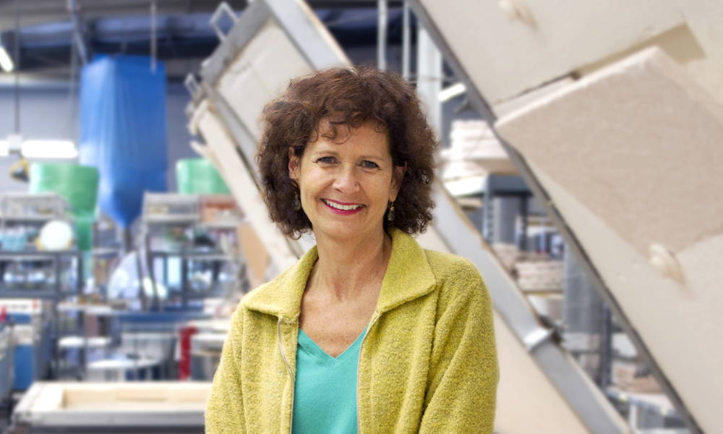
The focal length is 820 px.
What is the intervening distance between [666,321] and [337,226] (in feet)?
2.31

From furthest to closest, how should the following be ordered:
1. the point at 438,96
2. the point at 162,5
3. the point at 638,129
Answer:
the point at 162,5, the point at 438,96, the point at 638,129

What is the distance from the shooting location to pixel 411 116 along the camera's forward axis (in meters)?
1.45

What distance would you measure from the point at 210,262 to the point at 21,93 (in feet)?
29.7

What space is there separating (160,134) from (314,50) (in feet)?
33.7

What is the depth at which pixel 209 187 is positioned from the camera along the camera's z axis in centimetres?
1051

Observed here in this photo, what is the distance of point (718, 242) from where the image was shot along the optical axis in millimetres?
1222

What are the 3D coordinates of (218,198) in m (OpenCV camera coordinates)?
(-1.70, -0.22, 9.80)

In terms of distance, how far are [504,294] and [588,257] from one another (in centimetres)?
56

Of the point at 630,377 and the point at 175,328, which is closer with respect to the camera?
the point at 630,377

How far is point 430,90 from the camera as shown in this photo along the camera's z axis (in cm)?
557

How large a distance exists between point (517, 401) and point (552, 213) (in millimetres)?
768

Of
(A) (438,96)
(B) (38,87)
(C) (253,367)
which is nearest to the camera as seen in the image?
(C) (253,367)

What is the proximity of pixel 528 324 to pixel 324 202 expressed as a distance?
117 cm

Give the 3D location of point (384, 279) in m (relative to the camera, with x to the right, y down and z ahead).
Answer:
(0.04, 0.11, 1.44)

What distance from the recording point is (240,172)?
4.34 metres

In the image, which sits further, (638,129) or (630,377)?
(630,377)

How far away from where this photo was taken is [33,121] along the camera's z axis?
1856 cm

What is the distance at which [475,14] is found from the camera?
1.81 m

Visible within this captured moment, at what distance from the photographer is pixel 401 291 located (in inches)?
55.5

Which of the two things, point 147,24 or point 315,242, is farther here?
point 147,24

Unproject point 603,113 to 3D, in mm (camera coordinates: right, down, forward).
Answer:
(332, -143, 1134)

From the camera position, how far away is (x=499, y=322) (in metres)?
2.44
